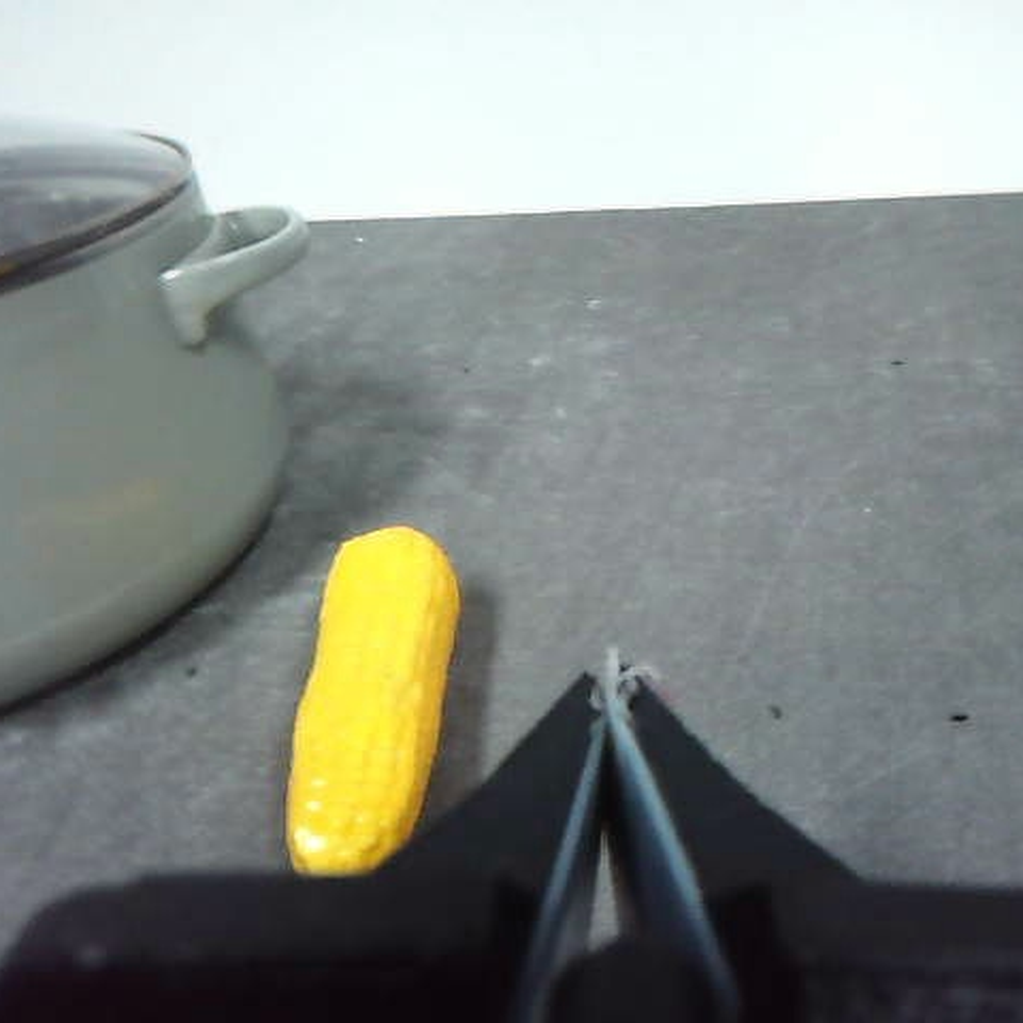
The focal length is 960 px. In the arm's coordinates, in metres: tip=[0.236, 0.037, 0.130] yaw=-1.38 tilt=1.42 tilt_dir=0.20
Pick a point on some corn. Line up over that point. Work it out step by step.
Corn: pixel (371, 695)
Spot straight below the gripper: below the picture
Error right in the picture ≈ -0.074 m
Error up in the picture ≈ 0.109 m
Picture right, in the arm's axes = (cos(yaw), sin(yaw)) = (cos(-1.38), sin(-1.38)) = (0.190, -0.982)
Picture up, in the arm's axes = (-sin(yaw), cos(yaw)) = (0.982, 0.190)
Move = error right · picture right + error up · picture up = -0.074 · (0.190, -0.982) + 0.109 · (0.982, 0.190) = (0.093, 0.093) m
Target = tip + move = (0.236, 0.037) + (0.093, 0.093) = (0.329, 0.130) m
Distance to move = √(0.093² + 0.093²) = 0.132 m
Lined up to begin with (within 0.02 m)? 0.132 ≥ 0.02, so no
